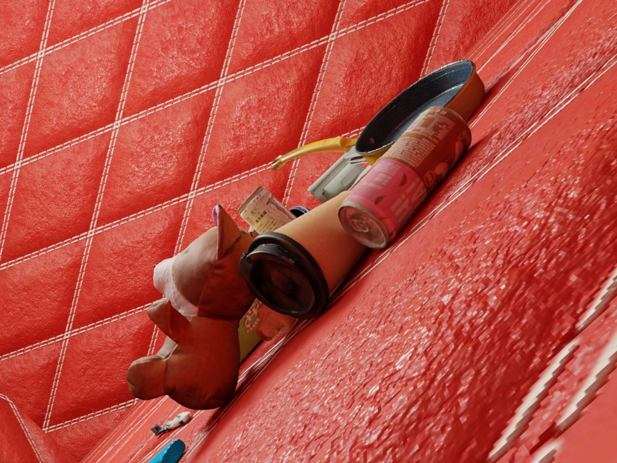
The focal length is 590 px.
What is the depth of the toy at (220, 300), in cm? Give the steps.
Opposite edges: (219, 205), (154, 398)
Actual size across the line of sight ≈ 21.0 cm
Size in the image = √((219 − 154)² + (398 − 205)²) = 204 px
Depth = focal length × actual size / size in the image = 590 × 21.0 / 204 = 60.7 cm
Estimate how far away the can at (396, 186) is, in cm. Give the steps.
Opposite edges: (456, 113), (353, 237)
Actual size across the line of sight ≈ 15.1 cm
Size in the image = √((456 − 353)² + (237 − 113)²) = 161 px
Depth = focal length × actual size / size in the image = 590 × 15.1 / 161 = 55.3 cm
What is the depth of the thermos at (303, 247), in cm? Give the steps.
Opposite edges: (252, 293), (356, 241)
Actual size across the line of sight ≈ 11.4 cm
Size in the image = √((356 − 252)² + (293 − 241)²) = 116 px
Depth = focal length × actual size / size in the image = 590 × 11.4 / 116 = 58.0 cm
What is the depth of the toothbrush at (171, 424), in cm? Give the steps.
Opposite edges: (152, 431), (192, 414)
Actual size across the line of sight ≈ 6.0 cm
Size in the image = √((192 − 152)² + (431 − 414)²) = 43 px
Depth = focal length × actual size / size in the image = 590 × 6.0 / 43 = 82.3 cm
